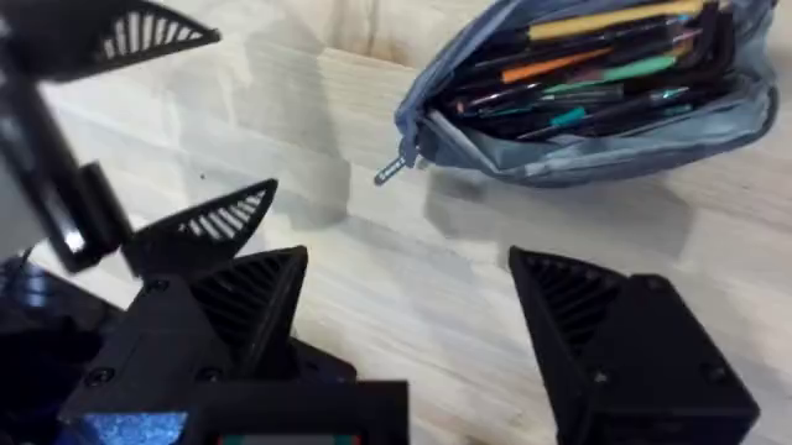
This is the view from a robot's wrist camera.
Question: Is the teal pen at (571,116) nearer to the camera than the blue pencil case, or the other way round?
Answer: blue pencil case

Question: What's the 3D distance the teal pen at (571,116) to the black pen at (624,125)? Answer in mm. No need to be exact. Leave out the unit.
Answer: 32

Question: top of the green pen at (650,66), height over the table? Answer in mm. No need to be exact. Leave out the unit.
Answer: 37

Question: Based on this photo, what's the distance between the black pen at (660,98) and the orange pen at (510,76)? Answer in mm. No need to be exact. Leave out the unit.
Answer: 91

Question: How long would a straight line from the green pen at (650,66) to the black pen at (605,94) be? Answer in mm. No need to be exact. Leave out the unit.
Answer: 29

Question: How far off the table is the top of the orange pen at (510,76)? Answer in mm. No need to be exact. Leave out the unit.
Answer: 42

